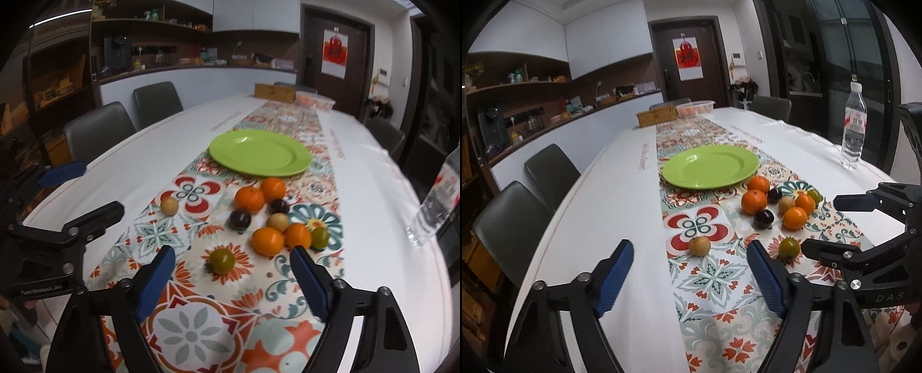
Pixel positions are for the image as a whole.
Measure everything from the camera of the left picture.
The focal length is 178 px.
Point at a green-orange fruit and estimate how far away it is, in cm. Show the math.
Pixel: (221, 260)
Edge pixels: (208, 255), (234, 267)
Span in pixels = √((234 - 208)² + (267 - 255)²) = 29 px
Real span ≈ 2.7 cm
Depth = focal length · real span / span in pixels = 178 · 2.7 / 29 = 16.6 cm
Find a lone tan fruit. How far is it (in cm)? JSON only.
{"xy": [168, 206], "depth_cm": 22.7}
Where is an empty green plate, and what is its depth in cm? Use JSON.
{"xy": [260, 152], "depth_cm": 37.5}
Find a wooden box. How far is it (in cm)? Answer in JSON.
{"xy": [274, 91], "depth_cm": 93.1}
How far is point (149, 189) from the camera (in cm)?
28.2
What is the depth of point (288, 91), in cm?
90.3
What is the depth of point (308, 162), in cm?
32.0
